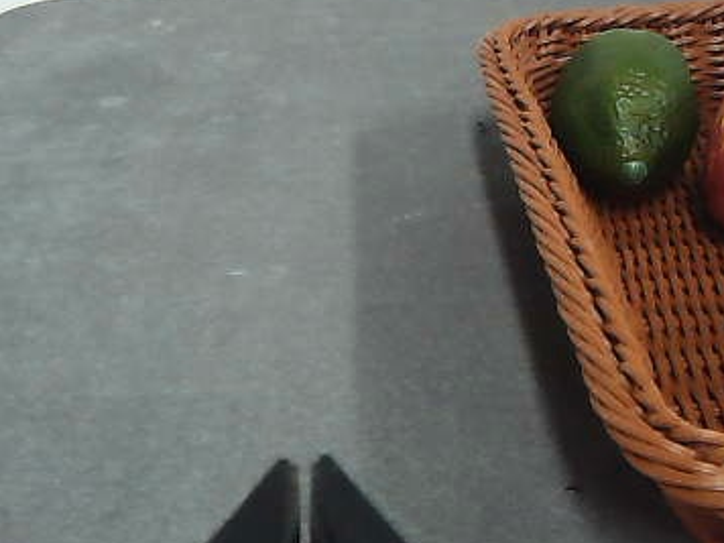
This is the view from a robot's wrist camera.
**Question:** Is the green fruit at (625, 106) further back in the scene than the spot at pixel (539, 509)?
**Answer:** yes

**Question:** what is distance of the wicker basket at (596, 308) to the camera
Answer in m. Number only.
**Answer:** 0.253

**Question:** Is it the spot at pixel (80, 112) or the spot at pixel (226, 438) that's closer to the camera?
**Answer:** spot at pixel (226, 438)

**Question:** How far does the spot at pixel (175, 535) lie from the point of view of this shot? Answer in m. Number only.
**Answer:** 0.263

**Question:** Could you estimate how far the spot at pixel (39, 29) is from the camera? Answer in m. Number only.
**Answer:** 0.660

**Question:** Can you measure the green fruit at (625, 106) to the spot at pixel (539, 509)? Answer in m. Number only.
**Answer:** 0.164

